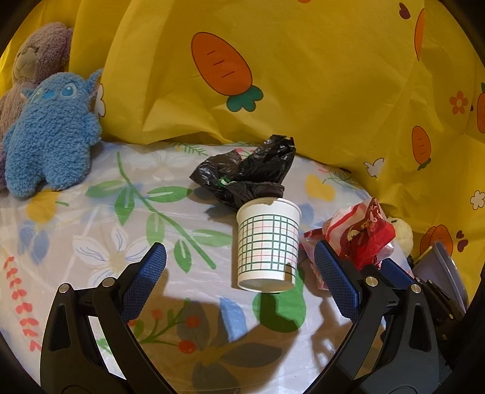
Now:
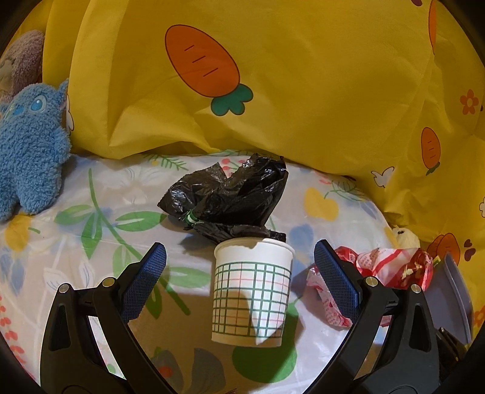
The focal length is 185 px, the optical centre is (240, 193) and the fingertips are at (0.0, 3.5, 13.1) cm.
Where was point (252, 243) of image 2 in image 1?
[270, 201]
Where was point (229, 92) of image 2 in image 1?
[243, 92]
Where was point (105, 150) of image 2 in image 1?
[135, 135]
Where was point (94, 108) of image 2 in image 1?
[130, 97]
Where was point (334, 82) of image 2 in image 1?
[332, 86]
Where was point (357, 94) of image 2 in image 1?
[351, 95]
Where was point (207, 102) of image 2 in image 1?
[223, 100]
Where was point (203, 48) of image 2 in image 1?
[222, 53]
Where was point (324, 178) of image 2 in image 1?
[322, 167]
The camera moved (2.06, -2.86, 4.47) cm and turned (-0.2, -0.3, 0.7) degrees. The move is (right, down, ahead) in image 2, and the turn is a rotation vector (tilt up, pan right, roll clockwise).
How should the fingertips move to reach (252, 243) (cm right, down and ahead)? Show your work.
Same point in image 1: (270, 201)
Lens distortion: small
Without the rotation = (270, 201) rotated by (0.2, 0.3, -0.7) degrees = (271, 200)
Disparity in y = 200 - 243 = -43 px
Pixels from centre = 200 - 193 = 7 px
Depth = (focal length * move down - pixels from centre * move ahead) / disparity = (185 * (-2.86) - 7 * 4.47) / (-43) = (-529.1 - 31.29) / (-43) = -560.39 / (-43) = 13.0 cm
Right of the camera = (x - centre x) * depth / focal length = (252 - 240) * 13.0 / 185 = 0.8 cm
Down from the camera = (y - centre y) * depth / focal length = (243 - 193) * 13.0 / 185 = 3.5 cm
Offset = (right, down, depth) - fingertips = (0.8, 3.5, 13.0) - (0.0, 3.5, 13.1) = (0.8, 0.0, -0.1) cm
Between the fingers? yes
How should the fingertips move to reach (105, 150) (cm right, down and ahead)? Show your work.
Same point in image 1: (135, 135)
Lens distortion: too large to triangulate
Depth by eye ~ 18.5 cm
Right of the camera ~ -17.2 cm
Down from the camera ~ -5.4 cm
Offset = (right, down, depth) - fingertips = (-17.2, -5.4, 18.5) - (0.0, 3.5, 13.1) = (-17.2, -8.9, 5.4) cm
Between the fingers? no
